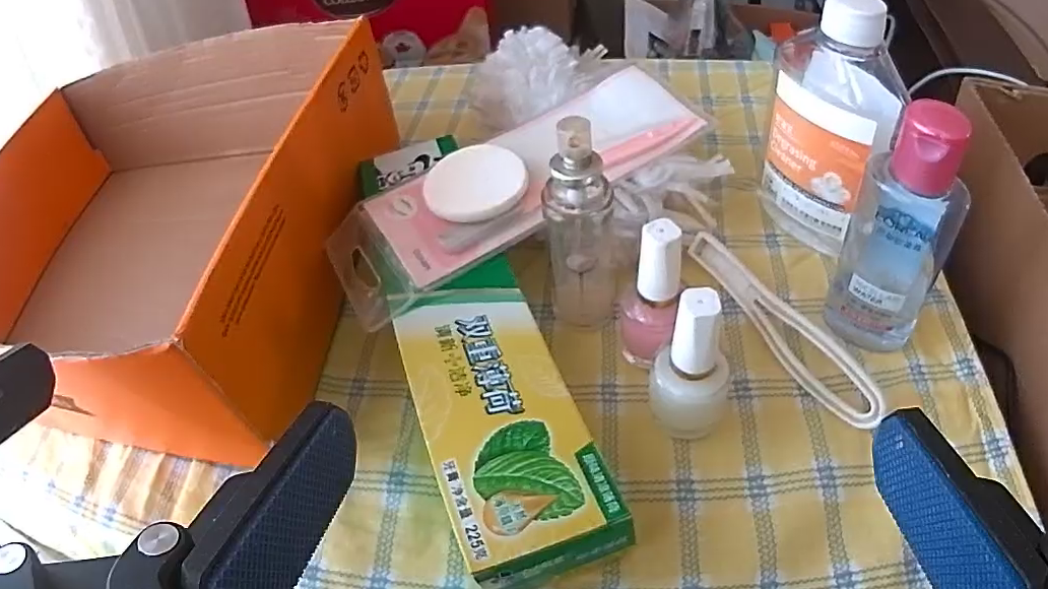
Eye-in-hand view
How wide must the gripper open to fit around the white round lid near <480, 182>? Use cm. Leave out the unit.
4.7
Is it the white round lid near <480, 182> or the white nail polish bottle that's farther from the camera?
white round lid
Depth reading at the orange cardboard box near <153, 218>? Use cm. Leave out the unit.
35.1
